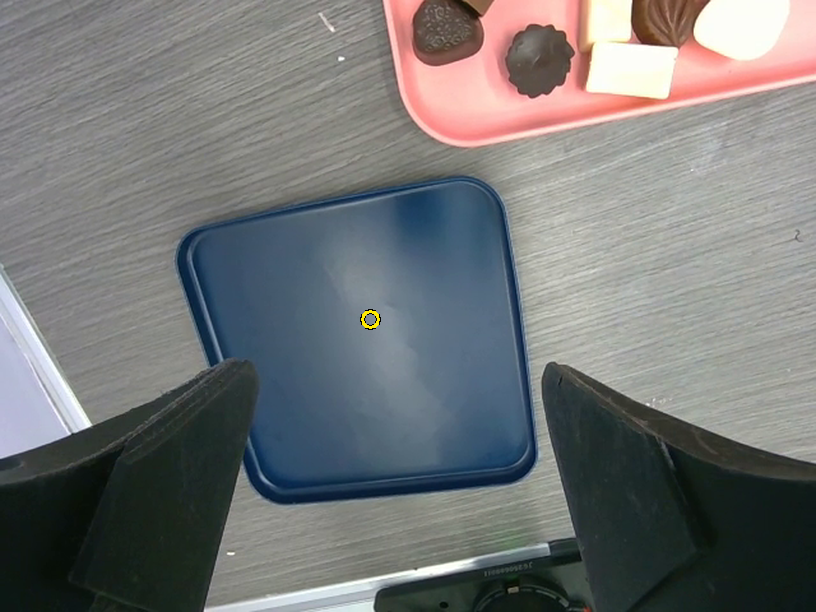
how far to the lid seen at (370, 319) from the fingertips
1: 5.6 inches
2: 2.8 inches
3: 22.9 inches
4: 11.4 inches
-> 1
